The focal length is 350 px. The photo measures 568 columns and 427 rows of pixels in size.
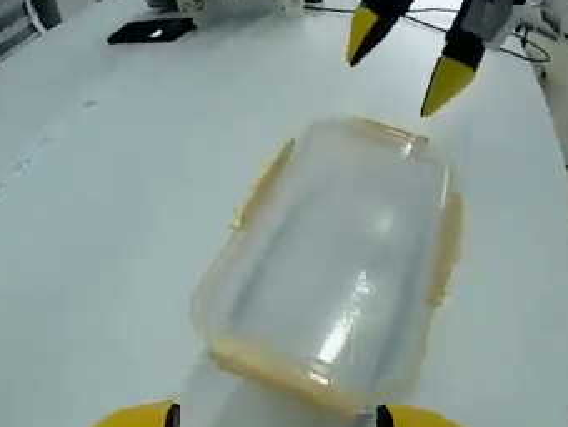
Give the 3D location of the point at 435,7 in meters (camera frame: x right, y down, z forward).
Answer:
(0.373, -0.520, 0.710)

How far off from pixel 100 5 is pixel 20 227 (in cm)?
89.5

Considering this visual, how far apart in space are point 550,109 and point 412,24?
7.411 ft

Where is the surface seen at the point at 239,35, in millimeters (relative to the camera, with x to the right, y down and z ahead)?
(-73, -296, 531)

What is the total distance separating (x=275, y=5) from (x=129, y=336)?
0.603m

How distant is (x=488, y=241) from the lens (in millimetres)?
263

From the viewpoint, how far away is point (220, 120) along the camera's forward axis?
0.365 meters

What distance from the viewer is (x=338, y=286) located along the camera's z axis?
23.8 centimetres

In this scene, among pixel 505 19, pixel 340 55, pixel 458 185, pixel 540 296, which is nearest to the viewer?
pixel 505 19

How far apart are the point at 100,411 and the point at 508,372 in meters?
0.278

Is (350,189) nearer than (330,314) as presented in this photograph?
No

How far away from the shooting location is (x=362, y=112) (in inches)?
14.75

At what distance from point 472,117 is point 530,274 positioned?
222mm

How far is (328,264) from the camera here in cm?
25.0

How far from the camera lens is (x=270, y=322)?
8.69 inches

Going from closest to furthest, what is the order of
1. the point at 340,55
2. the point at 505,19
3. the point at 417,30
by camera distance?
the point at 505,19, the point at 340,55, the point at 417,30

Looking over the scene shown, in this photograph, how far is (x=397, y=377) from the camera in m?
0.195

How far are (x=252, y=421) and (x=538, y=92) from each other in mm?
630

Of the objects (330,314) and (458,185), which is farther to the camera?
(458,185)

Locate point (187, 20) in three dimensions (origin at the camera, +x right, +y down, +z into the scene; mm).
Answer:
(-175, -358, 564)

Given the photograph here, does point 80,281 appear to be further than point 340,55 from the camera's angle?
No

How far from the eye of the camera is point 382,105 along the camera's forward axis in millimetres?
386

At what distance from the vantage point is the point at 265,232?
26.8cm
